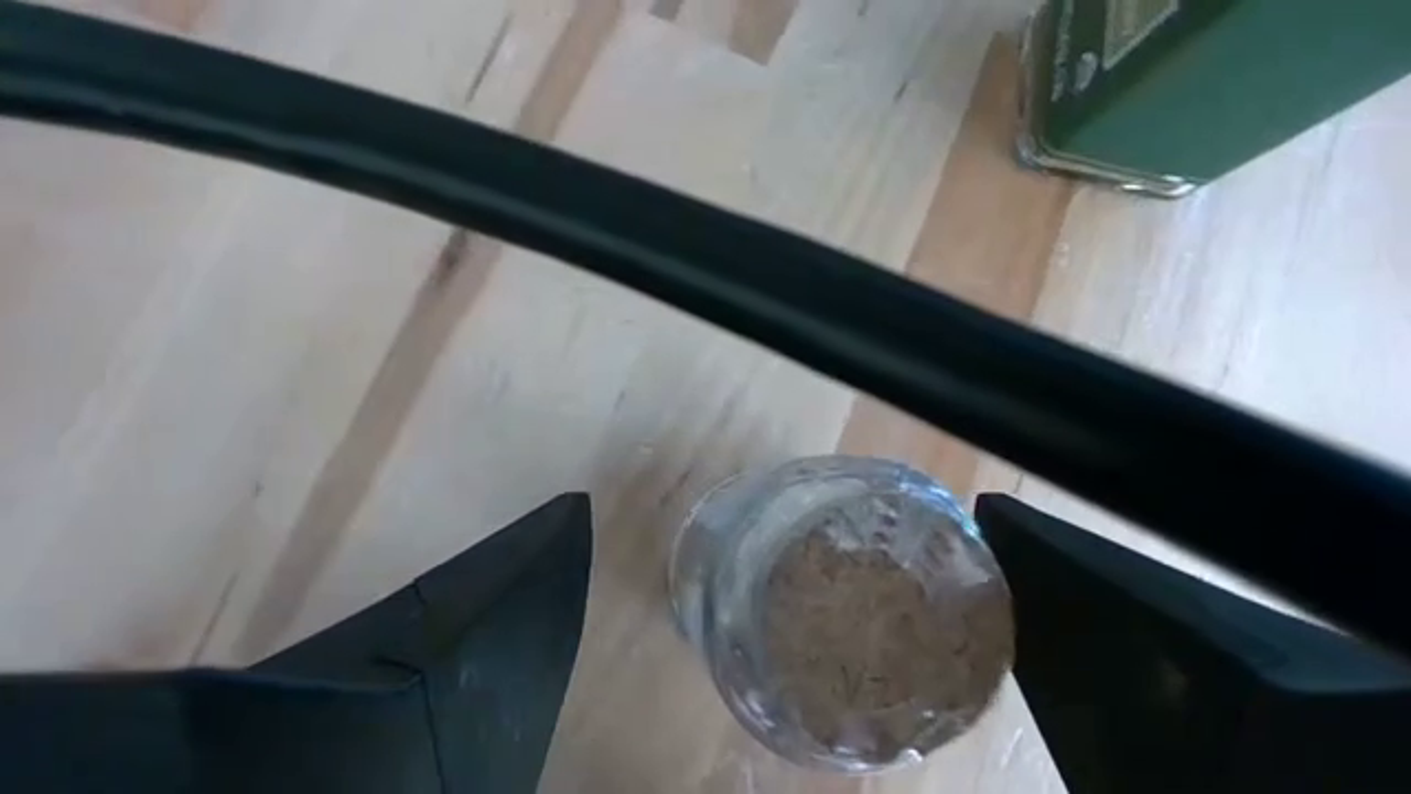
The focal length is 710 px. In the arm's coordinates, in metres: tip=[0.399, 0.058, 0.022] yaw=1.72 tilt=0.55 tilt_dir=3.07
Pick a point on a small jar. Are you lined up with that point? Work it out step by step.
Small jar: at (841, 594)
Spot straight below the gripper: (789, 521)
Offset right in the image ≈ 0.000 m
Offset up in the image ≈ -0.008 m
Image right, in the arm's axes = (cos(yaw), sin(yaw)) = (cos(1.72), sin(1.72)) = (-0.149, 0.989)
Image up, in the arm's axes = (-sin(yaw), cos(yaw)) = (-0.989, -0.149)
Move = offset right × image right + offset up × image up = 0.000 × (-0.149, 0.989) + (-0.008) × (-0.989, -0.149) = (0.008, 0.001) m
Goal = tip + move = (0.399, 0.058) + (0.008, 0.001) = (0.407, 0.059) m
Length of the move = √(0.008² + 0.001²) = 0.008 m
Lined up (within 0.02 m)? 0.008 < 0.02, so yes
